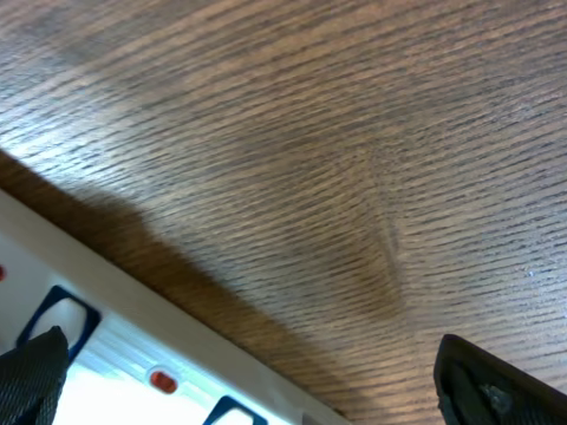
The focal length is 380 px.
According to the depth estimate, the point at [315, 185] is 0.10 meters from the camera.
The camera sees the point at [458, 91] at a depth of 0.09 meters.
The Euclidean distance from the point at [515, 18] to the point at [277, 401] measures 0.11 meters.
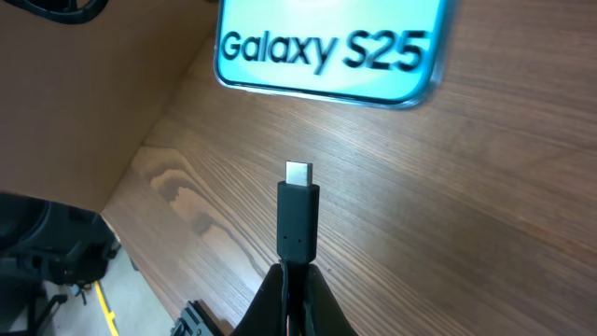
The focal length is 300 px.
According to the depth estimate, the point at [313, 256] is 0.10 meters from the camera.
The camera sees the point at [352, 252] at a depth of 0.42 meters.
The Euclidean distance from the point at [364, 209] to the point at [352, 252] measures 0.06 meters.
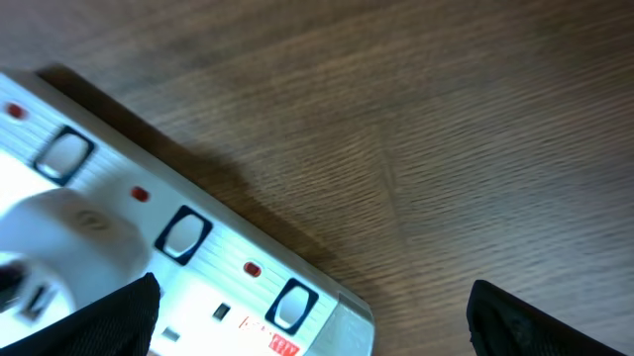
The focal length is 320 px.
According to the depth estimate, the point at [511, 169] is 0.14 meters from the camera.
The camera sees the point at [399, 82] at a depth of 0.14 meters.
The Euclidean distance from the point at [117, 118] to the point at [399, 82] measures 0.12 meters.
